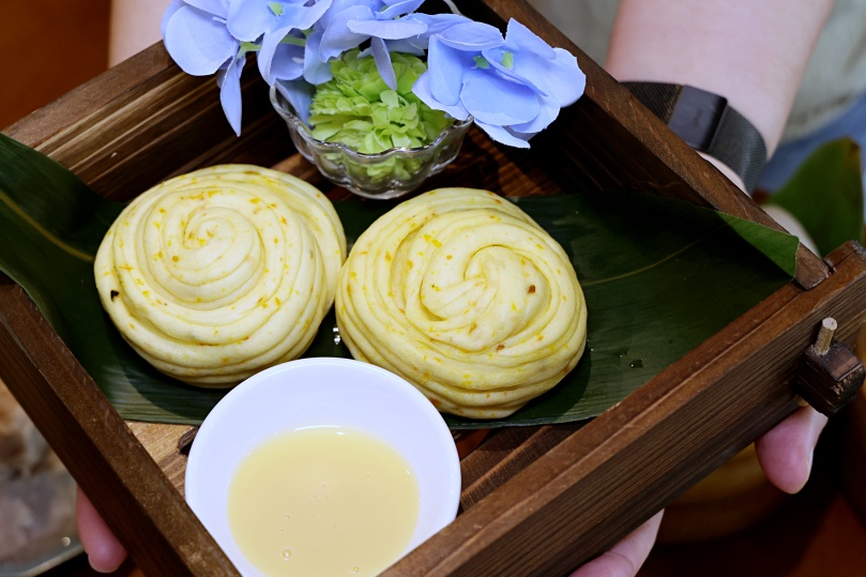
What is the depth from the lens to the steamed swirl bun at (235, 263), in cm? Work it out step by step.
Edge pixels: (94, 260), (345, 260)
Actual span across the view ≈ 7.9 cm
Span in pixels = 345 - 94 = 251 px
Focal length ≈ 1660 px
Distance = focal length * actual span / span in pixels = 1660 * 7.9 / 251 = 52.2 cm
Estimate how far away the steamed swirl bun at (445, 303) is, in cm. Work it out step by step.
Edge pixels: (334, 303), (586, 303)
Actual span across the view ≈ 7.8 cm
Span in pixels = 586 - 334 = 252 px
Distance = focal length * actual span / span in pixels = 1660 * 7.8 / 252 = 51.4 cm
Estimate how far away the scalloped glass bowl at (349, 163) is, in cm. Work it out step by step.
Edge pixels: (269, 99), (466, 133)
Actual span across the view ≈ 6.6 cm
Span in pixels = sqrt((466 - 269)^2 + (133 - 99)^2) = 200 px
Distance = focal length * actual span / span in pixels = 1660 * 6.6 / 200 = 54.8 cm
